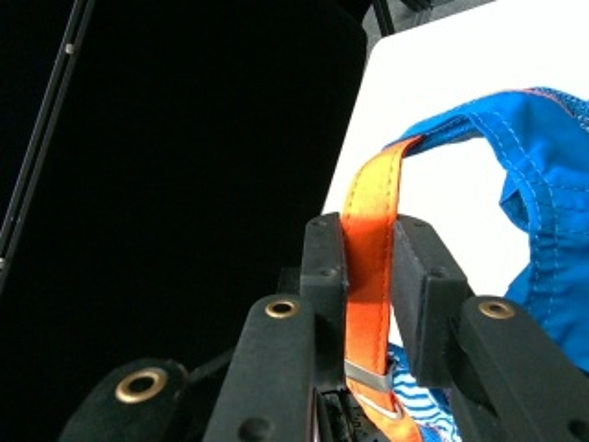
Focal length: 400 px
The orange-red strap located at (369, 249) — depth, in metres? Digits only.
0.116
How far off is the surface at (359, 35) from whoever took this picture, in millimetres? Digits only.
1471
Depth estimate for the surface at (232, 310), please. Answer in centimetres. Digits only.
134.3
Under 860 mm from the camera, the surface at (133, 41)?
no
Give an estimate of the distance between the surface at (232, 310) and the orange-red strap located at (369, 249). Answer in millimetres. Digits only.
1279
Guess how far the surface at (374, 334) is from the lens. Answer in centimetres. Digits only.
12.4
